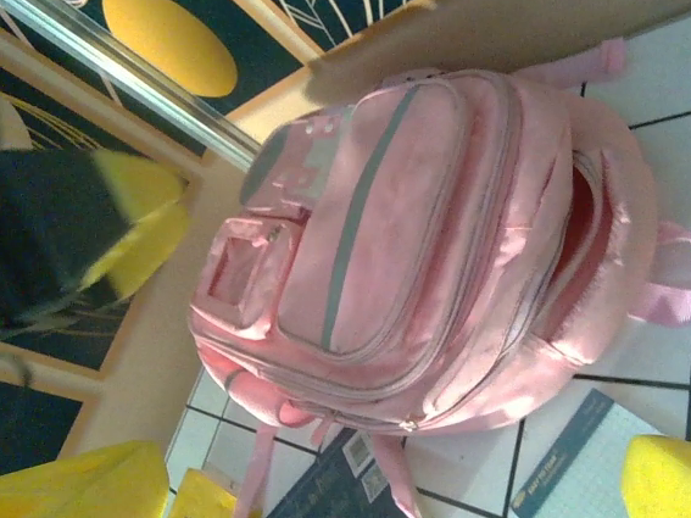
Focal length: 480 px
(1) distance from fingertips to the pink strap at (401, 477)?
Solution: 0.294 m
(2) What depth would a depth sensor at the camera report for the student bag at (418, 219)?
Solution: 0.311 m
(3) Is the student bag at (418, 219) left or right of the robot hand?
Solution: right
